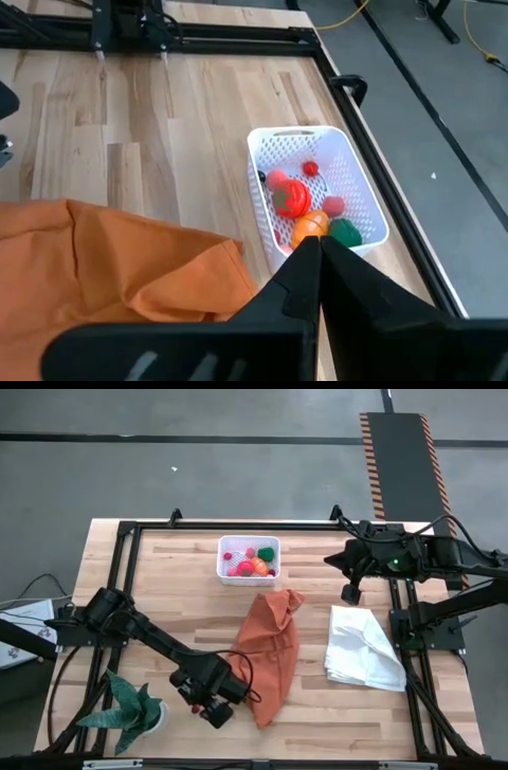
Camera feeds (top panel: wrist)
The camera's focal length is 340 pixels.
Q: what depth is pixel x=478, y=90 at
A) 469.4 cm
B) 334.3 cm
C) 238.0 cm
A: C) 238.0 cm
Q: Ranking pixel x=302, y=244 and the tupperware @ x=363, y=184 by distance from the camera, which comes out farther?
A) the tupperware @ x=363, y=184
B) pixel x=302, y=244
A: A) the tupperware @ x=363, y=184
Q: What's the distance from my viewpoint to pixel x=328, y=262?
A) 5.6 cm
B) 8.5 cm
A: B) 8.5 cm
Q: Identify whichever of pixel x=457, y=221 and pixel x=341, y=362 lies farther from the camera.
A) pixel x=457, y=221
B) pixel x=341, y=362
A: A) pixel x=457, y=221
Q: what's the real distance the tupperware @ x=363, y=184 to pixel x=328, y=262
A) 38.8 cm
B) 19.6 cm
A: A) 38.8 cm
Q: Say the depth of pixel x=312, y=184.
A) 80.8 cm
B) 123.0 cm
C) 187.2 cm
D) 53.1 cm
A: D) 53.1 cm
